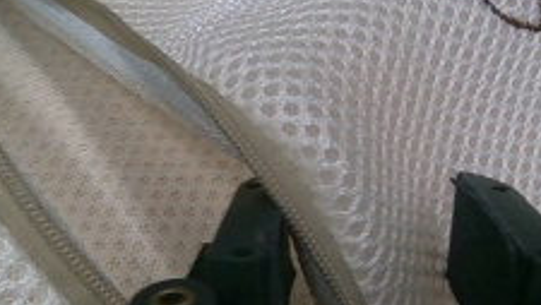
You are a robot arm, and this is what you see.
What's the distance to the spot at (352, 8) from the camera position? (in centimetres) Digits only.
11

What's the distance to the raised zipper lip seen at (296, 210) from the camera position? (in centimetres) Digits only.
9

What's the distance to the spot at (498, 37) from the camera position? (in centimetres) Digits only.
12

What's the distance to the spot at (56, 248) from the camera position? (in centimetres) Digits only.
11

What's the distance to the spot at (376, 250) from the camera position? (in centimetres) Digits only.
9

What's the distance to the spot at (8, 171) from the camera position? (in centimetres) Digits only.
10

